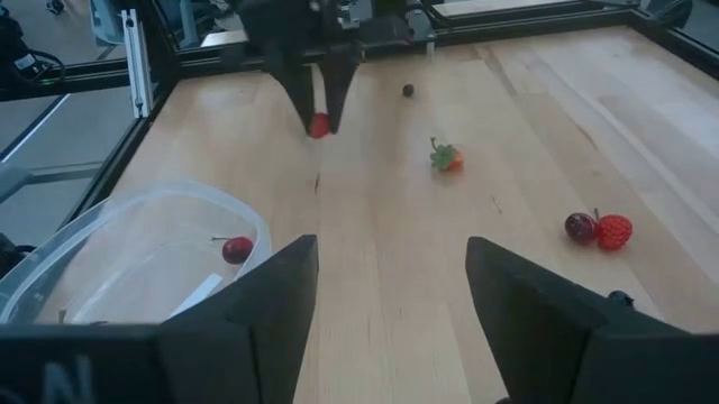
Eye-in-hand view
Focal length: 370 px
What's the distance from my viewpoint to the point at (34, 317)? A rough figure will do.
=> 285 mm.
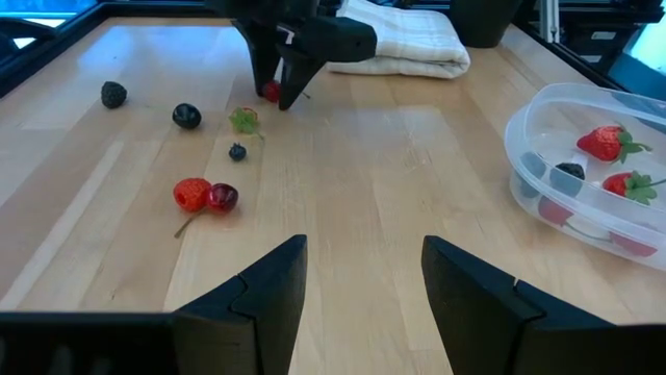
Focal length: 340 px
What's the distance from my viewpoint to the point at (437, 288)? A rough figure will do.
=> 92 mm.
